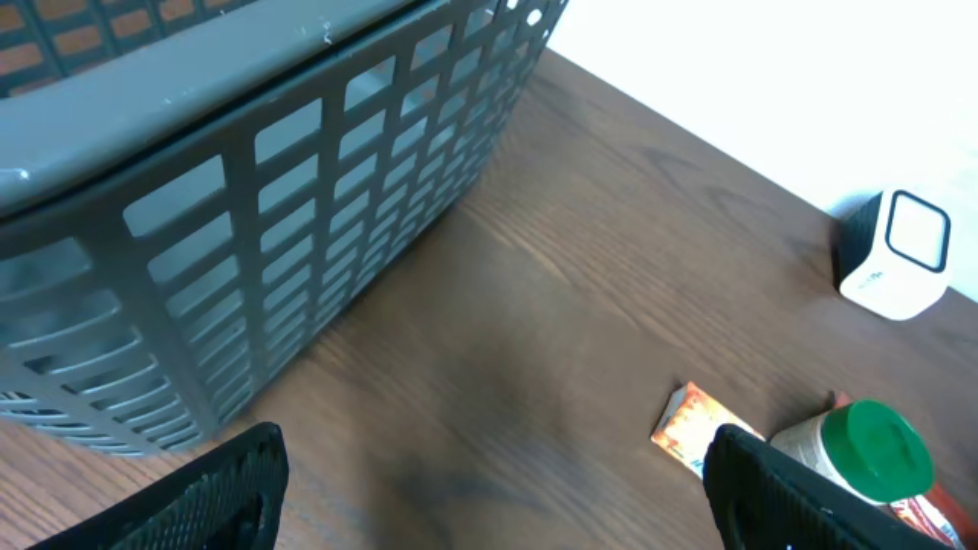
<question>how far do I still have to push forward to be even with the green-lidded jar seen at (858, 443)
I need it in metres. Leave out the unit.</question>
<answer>0.175</answer>
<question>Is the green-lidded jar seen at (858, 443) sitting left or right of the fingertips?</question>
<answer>right</answer>
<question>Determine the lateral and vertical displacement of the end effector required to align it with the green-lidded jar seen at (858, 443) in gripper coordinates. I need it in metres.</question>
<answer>0.244 to the right, then 0.173 down</answer>
